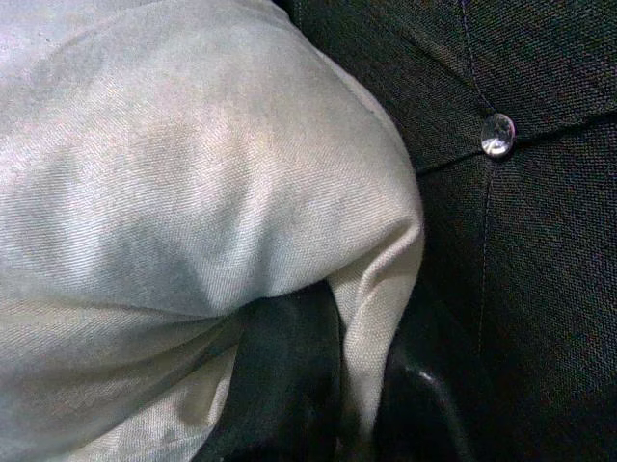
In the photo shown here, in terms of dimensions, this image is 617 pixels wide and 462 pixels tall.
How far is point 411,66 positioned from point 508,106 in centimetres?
6.1

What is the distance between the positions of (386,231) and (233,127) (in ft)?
0.10

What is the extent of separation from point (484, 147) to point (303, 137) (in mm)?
123

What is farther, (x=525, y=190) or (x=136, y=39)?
(x=525, y=190)

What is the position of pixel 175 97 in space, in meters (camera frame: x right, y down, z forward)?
(-0.022, -0.022, 0.066)

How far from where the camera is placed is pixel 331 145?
0.07m

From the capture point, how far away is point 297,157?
6.3cm

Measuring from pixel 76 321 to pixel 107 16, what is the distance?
6.4 centimetres

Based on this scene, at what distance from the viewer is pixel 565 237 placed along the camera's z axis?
135mm

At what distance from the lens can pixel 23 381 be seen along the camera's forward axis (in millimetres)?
70

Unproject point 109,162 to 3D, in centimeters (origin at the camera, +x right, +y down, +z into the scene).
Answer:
(-3.1, -1.0, 6.1)

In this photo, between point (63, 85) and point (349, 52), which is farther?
point (349, 52)

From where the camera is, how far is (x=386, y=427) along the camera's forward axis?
2.46 inches

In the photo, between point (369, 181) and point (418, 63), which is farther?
point (418, 63)

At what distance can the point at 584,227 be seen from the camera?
12.8 centimetres

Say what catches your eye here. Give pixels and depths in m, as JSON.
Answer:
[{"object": "shiny button", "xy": [496, 133], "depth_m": 0.153}]

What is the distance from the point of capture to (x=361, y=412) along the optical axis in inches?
2.53

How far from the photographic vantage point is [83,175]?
0.06 meters
